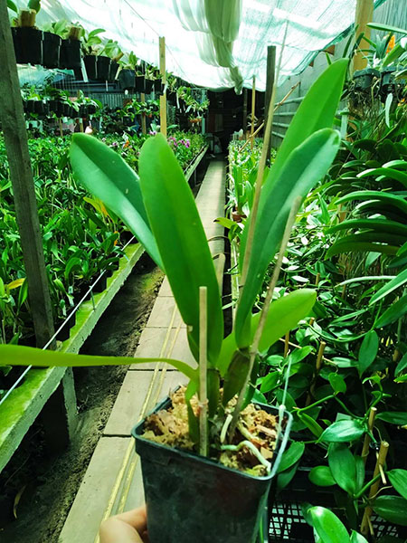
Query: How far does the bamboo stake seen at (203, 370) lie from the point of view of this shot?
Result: 423 millimeters
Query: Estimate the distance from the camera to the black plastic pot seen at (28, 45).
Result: 1376 millimeters
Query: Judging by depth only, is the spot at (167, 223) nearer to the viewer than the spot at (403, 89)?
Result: Yes
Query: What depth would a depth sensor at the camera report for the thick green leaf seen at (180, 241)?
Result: 454 millimeters
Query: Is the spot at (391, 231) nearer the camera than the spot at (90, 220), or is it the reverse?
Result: The spot at (391, 231)
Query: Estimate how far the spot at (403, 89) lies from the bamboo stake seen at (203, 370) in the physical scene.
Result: 574 millimeters
